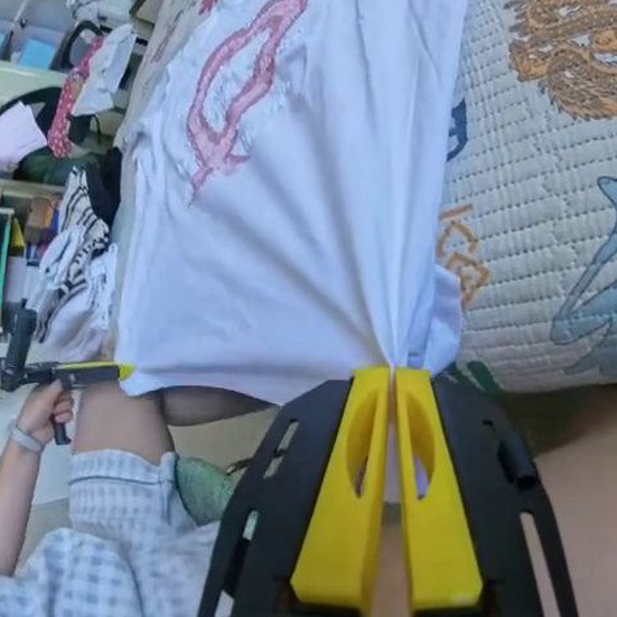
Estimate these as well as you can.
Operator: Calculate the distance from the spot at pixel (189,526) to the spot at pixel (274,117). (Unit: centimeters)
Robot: 50.1 centimeters
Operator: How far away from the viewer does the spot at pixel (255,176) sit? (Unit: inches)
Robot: 15.2 inches
